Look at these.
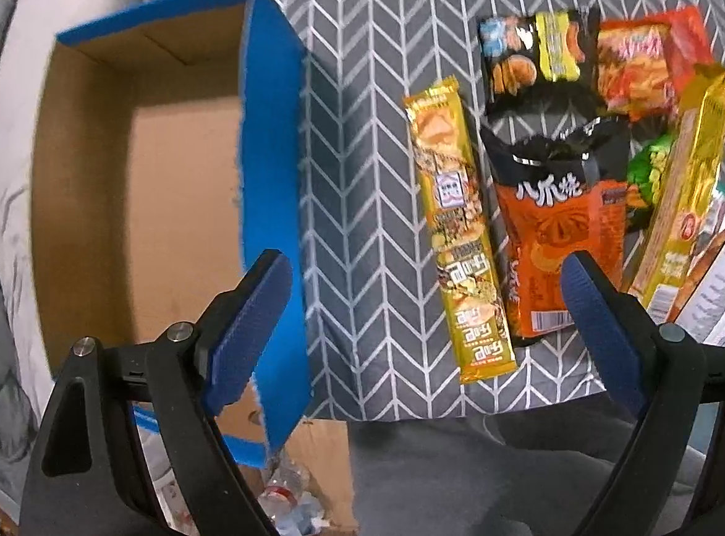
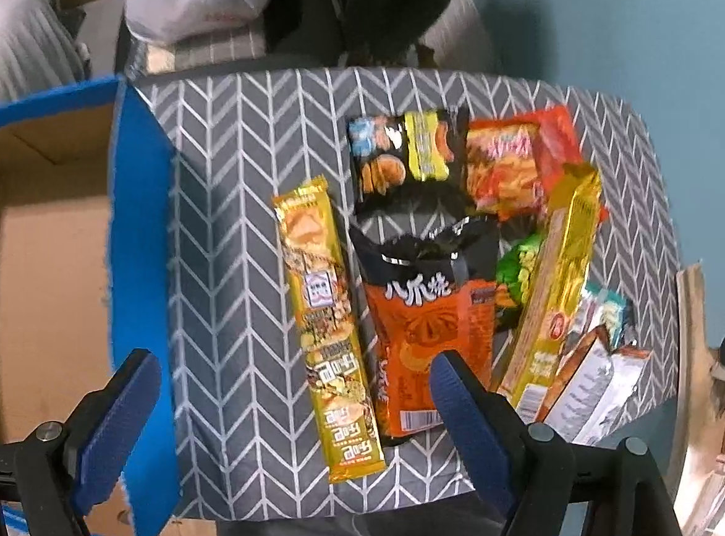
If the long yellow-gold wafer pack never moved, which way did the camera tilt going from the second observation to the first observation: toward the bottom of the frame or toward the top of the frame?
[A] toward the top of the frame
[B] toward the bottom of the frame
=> B
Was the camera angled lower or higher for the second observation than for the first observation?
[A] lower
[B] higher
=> B
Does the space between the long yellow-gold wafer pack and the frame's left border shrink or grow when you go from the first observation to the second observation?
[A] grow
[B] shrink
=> B
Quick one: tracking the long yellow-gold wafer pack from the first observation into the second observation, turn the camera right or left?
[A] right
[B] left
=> B
